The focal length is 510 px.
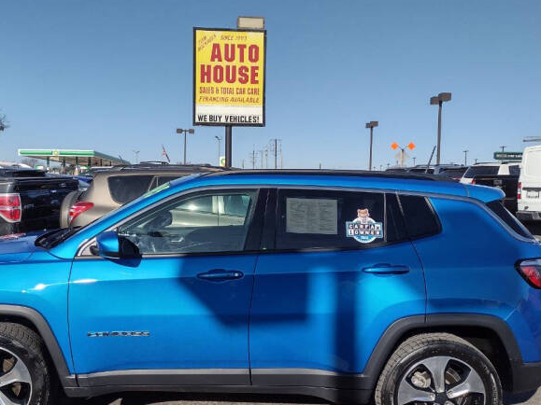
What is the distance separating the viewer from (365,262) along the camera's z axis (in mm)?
3076

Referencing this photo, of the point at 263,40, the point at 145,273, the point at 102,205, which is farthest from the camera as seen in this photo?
the point at 263,40

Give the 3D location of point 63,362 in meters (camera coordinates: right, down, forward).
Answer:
(-1.28, 0.99, 2.99)

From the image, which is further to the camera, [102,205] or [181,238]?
[102,205]

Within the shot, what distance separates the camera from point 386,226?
3.21 metres

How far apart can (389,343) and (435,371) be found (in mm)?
359

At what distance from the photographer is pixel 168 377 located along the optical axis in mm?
3031

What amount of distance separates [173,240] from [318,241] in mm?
932

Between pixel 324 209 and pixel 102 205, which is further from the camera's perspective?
pixel 102 205

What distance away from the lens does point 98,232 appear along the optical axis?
3.11 m

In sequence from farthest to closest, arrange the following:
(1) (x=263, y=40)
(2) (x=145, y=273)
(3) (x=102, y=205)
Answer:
1. (1) (x=263, y=40)
2. (3) (x=102, y=205)
3. (2) (x=145, y=273)

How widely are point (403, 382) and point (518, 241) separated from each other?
1123 mm

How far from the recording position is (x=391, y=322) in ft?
10.00

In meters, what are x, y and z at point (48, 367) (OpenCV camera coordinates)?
(-1.40, 1.04, 3.04)

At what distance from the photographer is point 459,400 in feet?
10.3

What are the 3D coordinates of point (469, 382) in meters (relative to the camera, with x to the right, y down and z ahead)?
(1.21, 1.10, 3.14)

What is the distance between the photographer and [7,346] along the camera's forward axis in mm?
2959

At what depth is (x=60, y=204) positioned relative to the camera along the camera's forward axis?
24.9 feet

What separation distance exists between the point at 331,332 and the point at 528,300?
47.2 inches

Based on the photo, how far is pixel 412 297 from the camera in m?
3.06

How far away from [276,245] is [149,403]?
160 cm

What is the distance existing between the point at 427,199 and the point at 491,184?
14.7m
